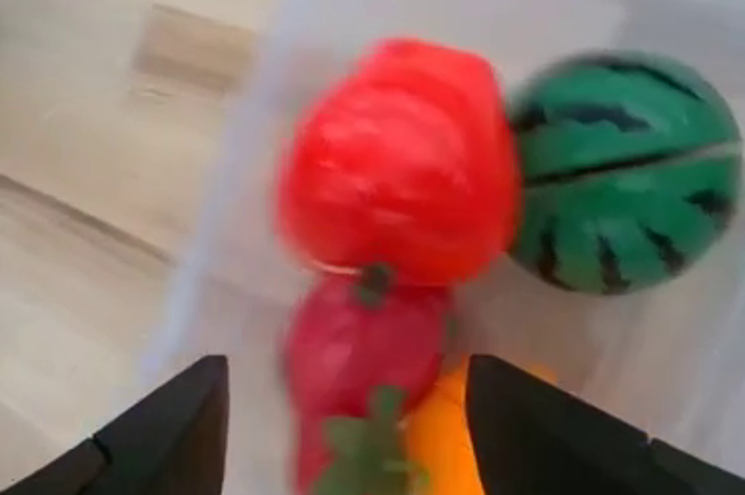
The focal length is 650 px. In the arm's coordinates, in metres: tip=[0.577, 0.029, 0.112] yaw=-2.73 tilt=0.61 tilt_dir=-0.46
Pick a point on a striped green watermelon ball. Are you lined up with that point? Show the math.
Striped green watermelon ball: at (628, 166)
Going straight down, the gripper lands at: (447, 362)
Error right in the picture ≈ 0.045 m
Error up in the picture ≈ 0.045 m
Picture right, in the arm's axes = (cos(yaw), sin(yaw)) = (cos(-2.73), sin(-2.73)) = (-0.916, -0.400)
Picture up, in the arm's axes = (-sin(yaw), cos(yaw)) = (0.400, -0.916)
Move = error right × picture right + error up × picture up = 0.045 × (-0.916, -0.400) + 0.045 × (0.400, -0.916) = (-0.023, -0.059) m
New position = tip + move = (0.577, 0.029) + (-0.023, -0.059) = (0.554, -0.030) m
Length of the move = √((-0.023)² + (-0.059)²) = 0.063 m
Lined up (within 0.02 m)? 0.063 ≥ 0.02, so no
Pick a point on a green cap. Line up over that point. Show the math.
Green cap: at (362, 456)
Going straight down, the gripper lands at: (447, 362)
Error right in the picture ≈ -0.016 m
Error up in the picture ≈ -0.021 m
Picture right, in the arm's axes = (cos(yaw), sin(yaw)) = (cos(-2.73), sin(-2.73)) = (-0.916, -0.400)
Picture up, in the arm's axes = (-sin(yaw), cos(yaw)) = (0.400, -0.916)
Move = error right × picture right + error up × picture up = -0.016 × (-0.916, -0.400) + (-0.021) × (0.400, -0.916) = (0.006, 0.026) m
New position = tip + move = (0.577, 0.029) + (0.006, 0.026) = (0.583, 0.055) m
Length of the move = √(0.006² + 0.026²) = 0.027 m
Already lined up (within 0.02 m)? 0.027 ≥ 0.02, so no
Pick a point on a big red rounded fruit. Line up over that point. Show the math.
Big red rounded fruit: at (402, 158)
Going straight down, the gripper lands at: (447, 362)
Error right in the picture ≈ 0.001 m
Error up in the picture ≈ 0.045 m
Picture right, in the arm's axes = (cos(yaw), sin(yaw)) = (cos(-2.73), sin(-2.73)) = (-0.916, -0.400)
Picture up, in the arm's axes = (-sin(yaw), cos(yaw)) = (0.400, -0.916)
Move = error right × picture right + error up × picture up = 0.001 × (-0.916, -0.400) + 0.045 × (0.400, -0.916) = (0.017, -0.042) m
New position = tip + move = (0.577, 0.029) + (0.017, -0.042) = (0.594, -0.013) m
Length of the move = √(0.017² + (-0.042)²) = 0.045 m
Already lined up (within 0.02 m)? 0.045 ≥ 0.02, so no
